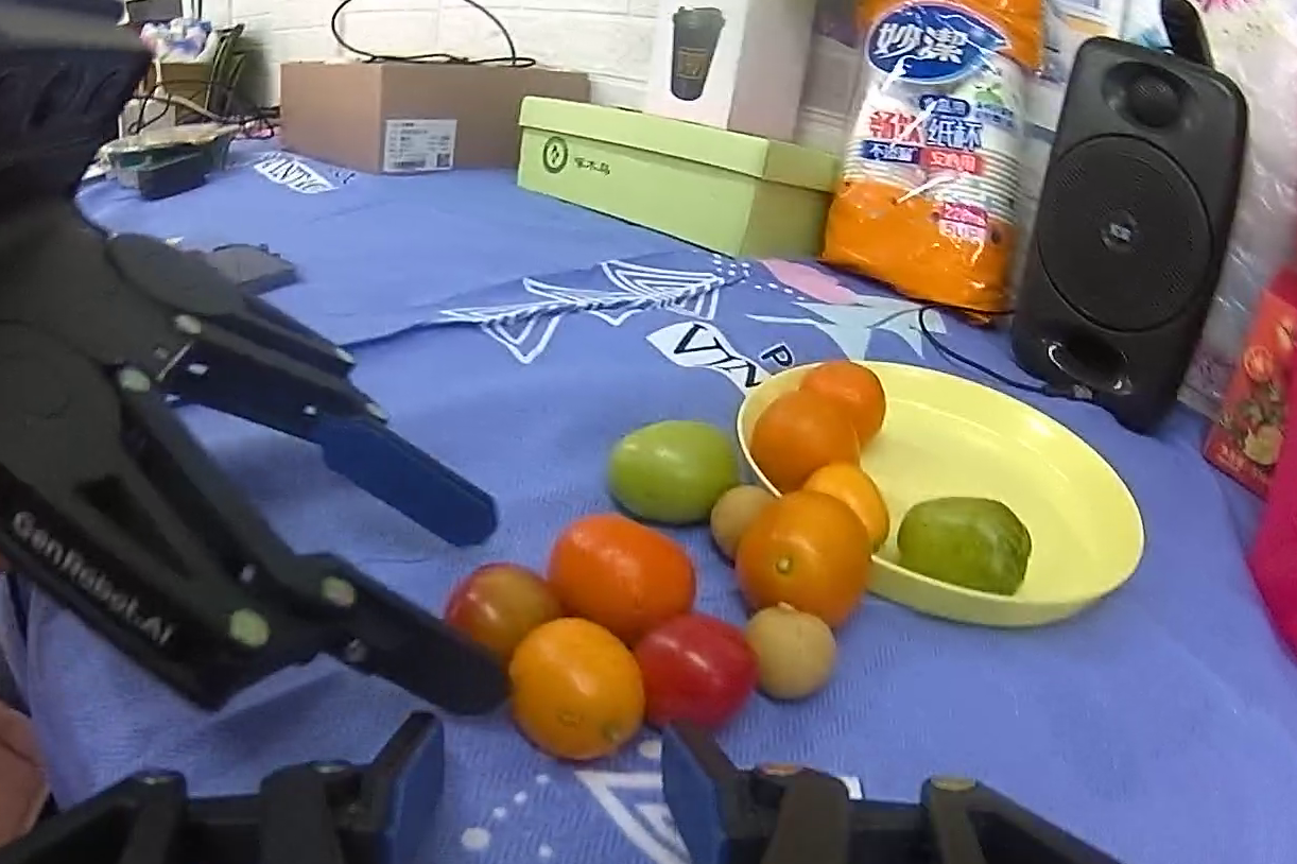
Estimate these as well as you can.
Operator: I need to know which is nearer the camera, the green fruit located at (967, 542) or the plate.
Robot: the green fruit
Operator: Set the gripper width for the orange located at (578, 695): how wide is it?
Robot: 0.029 m
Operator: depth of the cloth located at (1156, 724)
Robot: 0.199 m
